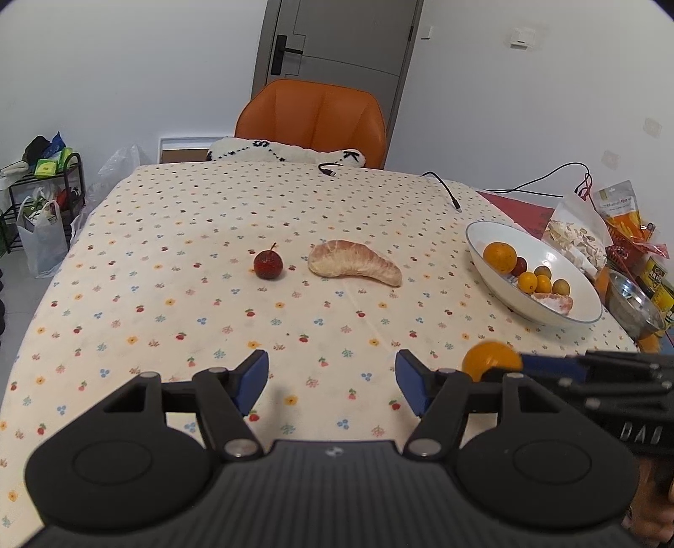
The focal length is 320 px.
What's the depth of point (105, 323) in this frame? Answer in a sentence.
It's about 18.9 centimeters away.
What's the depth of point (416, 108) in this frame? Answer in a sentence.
It's about 154.8 centimeters away.
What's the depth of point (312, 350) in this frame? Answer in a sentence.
It's about 21.6 centimeters away.
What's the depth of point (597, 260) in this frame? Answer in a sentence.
It's about 41.5 centimeters away.
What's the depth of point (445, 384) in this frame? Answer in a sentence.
It's about 9.4 centimeters away.
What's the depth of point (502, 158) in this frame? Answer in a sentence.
It's about 107.1 centimeters away.
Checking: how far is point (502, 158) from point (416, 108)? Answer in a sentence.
It's about 71.4 centimeters.
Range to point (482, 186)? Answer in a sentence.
It's about 119.9 centimeters away.
